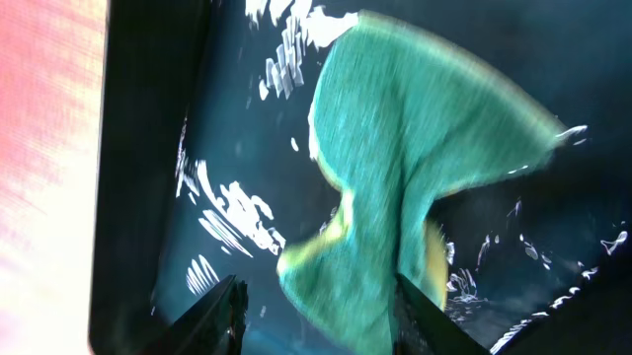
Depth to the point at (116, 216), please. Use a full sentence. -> The distance from the camera to the point at (116, 216) is 133mm.
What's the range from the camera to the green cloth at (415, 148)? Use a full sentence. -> The distance from the camera to the green cloth at (415, 148) comes out to 92mm.
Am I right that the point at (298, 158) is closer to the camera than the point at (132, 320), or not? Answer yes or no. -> yes
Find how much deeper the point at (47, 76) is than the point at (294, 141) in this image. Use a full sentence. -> The extra depth of the point at (47, 76) over the point at (294, 141) is 23mm.
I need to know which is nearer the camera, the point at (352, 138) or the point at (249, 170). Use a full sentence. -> Between the point at (352, 138) and the point at (249, 170), the lens is nearest to the point at (352, 138).
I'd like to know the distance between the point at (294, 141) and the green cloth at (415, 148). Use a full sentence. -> A straight line from the point at (294, 141) to the green cloth at (415, 148) would be 57mm long.
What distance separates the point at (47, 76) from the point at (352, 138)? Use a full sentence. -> The actual distance between the point at (47, 76) and the point at (352, 138) is close to 163mm.
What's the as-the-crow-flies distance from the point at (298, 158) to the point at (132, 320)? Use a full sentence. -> The point at (132, 320) lies at a distance from the point at (298, 158) of about 143mm.
